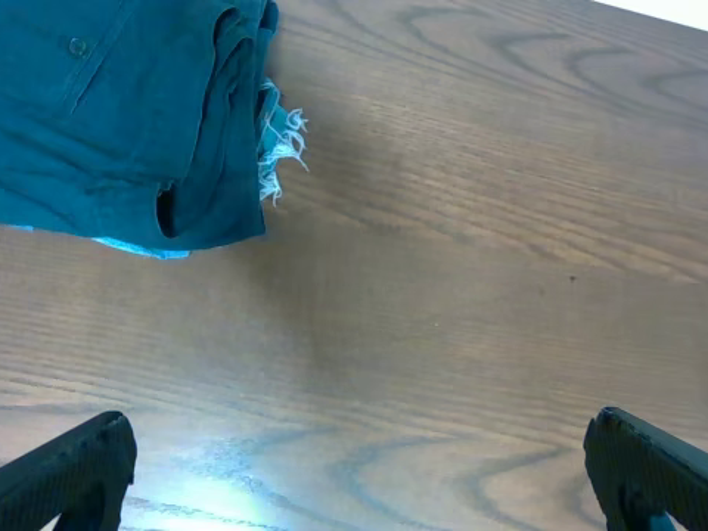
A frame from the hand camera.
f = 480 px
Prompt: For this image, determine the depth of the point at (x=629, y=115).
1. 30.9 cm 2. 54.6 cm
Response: 2

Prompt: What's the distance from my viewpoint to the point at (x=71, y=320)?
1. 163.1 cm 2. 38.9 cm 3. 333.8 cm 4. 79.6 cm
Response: 2

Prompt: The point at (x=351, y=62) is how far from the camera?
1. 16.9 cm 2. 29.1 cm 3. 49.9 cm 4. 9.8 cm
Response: 3

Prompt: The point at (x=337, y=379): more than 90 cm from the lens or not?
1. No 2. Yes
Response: 1

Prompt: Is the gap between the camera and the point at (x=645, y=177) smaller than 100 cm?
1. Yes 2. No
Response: 1

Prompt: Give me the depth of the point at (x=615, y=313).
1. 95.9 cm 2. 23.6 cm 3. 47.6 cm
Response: 3

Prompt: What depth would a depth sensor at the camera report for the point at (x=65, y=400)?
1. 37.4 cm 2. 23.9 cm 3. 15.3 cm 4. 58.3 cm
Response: 1

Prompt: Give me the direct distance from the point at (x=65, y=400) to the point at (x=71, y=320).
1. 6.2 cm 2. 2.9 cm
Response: 1

